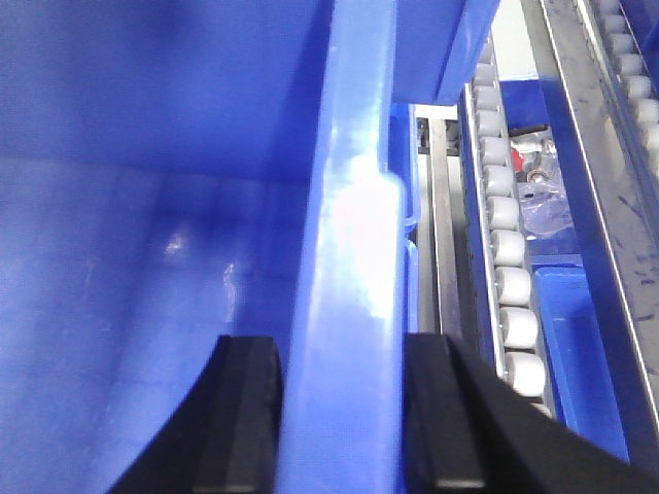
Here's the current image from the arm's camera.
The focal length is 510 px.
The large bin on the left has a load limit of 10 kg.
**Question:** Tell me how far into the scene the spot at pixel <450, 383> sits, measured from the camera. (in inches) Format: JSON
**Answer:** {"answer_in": 3.8}

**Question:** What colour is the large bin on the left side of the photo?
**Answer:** The large bin is blue.

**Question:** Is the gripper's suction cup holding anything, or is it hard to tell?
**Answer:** Hard to tell

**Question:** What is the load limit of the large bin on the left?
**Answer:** The large bin on the left has a load limit of 10 kg.

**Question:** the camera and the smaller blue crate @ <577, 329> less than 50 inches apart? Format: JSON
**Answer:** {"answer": true}

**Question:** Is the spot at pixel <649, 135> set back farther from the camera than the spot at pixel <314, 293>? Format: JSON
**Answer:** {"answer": true}

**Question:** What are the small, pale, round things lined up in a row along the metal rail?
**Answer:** Rollers

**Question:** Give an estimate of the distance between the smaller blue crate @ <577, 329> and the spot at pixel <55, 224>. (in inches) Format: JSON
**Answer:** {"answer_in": 34.3}

